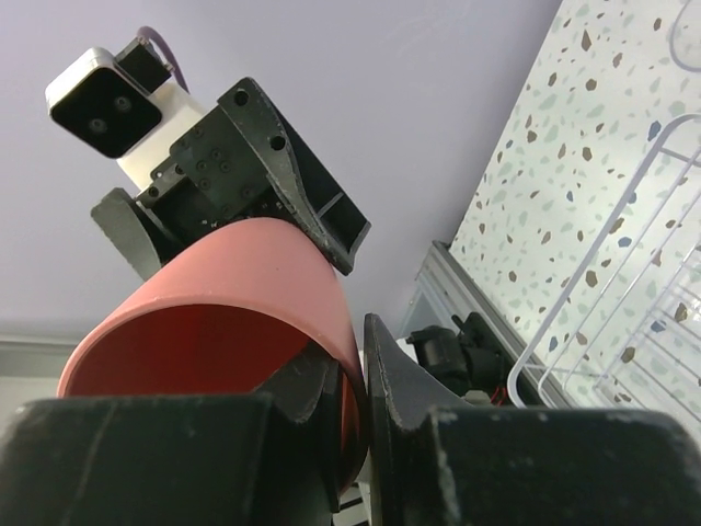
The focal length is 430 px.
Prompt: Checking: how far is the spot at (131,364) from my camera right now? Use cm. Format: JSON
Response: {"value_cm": 12.3}

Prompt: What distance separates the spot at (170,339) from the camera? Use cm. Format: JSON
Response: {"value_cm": 13.9}

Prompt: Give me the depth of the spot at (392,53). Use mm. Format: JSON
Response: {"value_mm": 631}

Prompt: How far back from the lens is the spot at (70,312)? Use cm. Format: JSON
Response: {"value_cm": 73.2}

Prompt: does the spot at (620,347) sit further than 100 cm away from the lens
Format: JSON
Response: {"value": false}

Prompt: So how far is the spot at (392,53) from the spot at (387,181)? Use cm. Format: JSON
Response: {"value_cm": 20.3}

